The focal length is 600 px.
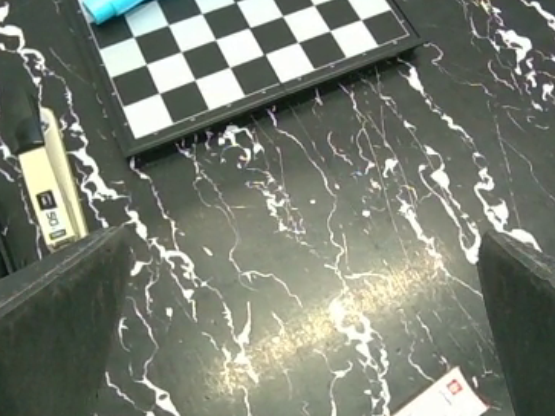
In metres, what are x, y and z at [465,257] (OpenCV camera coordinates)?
(0.165, 0.044, 0.522)

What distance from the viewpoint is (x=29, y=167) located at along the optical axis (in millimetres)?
501

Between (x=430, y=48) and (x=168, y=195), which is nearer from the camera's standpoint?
(x=168, y=195)

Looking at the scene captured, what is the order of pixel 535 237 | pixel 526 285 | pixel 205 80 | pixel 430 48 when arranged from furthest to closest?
pixel 430 48
pixel 205 80
pixel 535 237
pixel 526 285

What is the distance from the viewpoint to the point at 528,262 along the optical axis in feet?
0.384

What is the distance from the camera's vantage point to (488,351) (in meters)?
0.491

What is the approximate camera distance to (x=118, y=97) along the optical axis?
1.829ft

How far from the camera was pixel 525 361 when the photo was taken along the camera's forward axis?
0.119 meters

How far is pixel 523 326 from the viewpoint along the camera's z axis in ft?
0.393

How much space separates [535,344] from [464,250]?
1.399 ft

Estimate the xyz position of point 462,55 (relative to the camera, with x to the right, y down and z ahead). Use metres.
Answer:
(0.192, -0.158, 0.604)

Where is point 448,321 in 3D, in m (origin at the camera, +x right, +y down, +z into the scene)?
(0.144, 0.095, 0.500)

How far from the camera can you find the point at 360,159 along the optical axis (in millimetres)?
557

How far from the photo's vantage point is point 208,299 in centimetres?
50.7

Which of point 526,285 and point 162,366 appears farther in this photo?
point 162,366

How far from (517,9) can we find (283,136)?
303 millimetres

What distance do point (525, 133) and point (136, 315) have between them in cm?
39.6

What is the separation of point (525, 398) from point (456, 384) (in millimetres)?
374

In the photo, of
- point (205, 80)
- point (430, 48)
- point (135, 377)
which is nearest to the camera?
point (135, 377)

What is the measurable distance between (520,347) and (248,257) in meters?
0.407

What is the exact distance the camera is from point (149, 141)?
0.540m

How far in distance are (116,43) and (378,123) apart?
0.867 feet

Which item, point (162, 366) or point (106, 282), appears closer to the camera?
point (106, 282)
